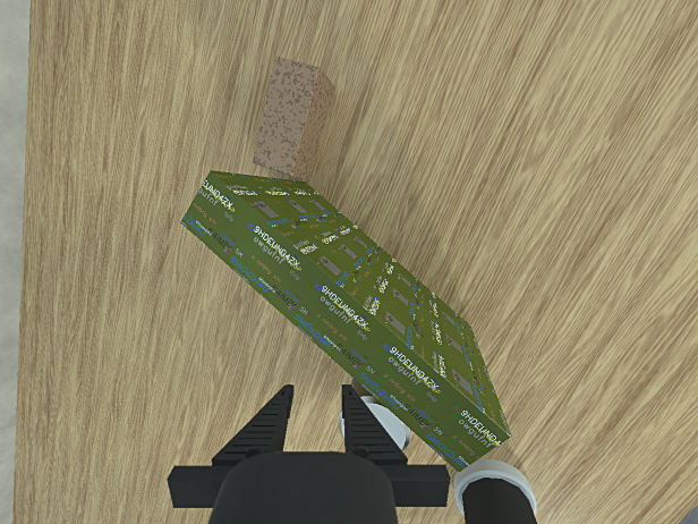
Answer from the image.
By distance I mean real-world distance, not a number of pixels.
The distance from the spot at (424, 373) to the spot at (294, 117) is 26 centimeters.
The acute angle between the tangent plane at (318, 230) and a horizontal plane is 90°.
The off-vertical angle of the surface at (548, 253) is 90°.
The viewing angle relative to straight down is 17°.
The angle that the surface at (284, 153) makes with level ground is 0°.
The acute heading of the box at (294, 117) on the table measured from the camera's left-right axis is 72°.
